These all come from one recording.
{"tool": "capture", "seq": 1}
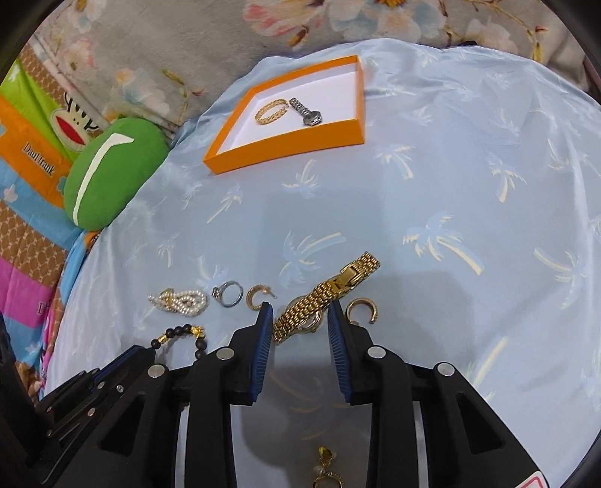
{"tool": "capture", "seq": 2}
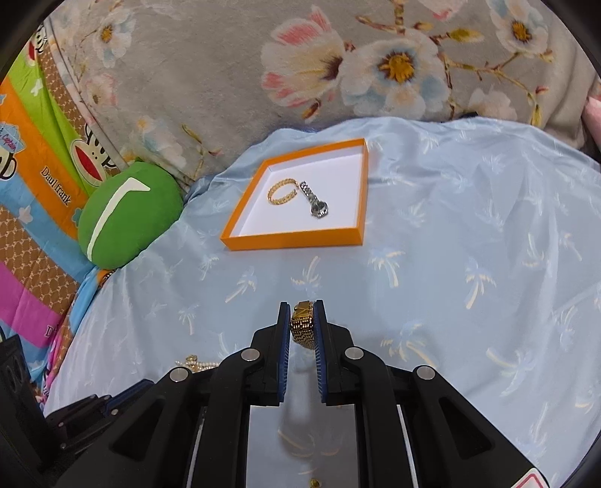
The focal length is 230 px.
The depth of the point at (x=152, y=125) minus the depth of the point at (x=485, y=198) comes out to 0.202 meters.
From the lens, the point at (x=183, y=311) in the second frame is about 0.289 meters away.
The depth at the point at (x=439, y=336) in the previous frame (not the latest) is 0.097 meters.
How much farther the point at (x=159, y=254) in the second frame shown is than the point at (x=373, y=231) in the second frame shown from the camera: 0.156 meters.
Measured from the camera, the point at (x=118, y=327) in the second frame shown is 0.313 meters away.
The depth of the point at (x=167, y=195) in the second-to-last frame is 0.325 meters.
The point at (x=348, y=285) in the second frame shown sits 0.233 meters from the camera.
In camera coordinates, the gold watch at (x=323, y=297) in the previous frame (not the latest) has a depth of 0.129 meters.
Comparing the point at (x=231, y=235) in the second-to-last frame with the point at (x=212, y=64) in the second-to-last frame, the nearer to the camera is the point at (x=231, y=235) in the second-to-last frame.
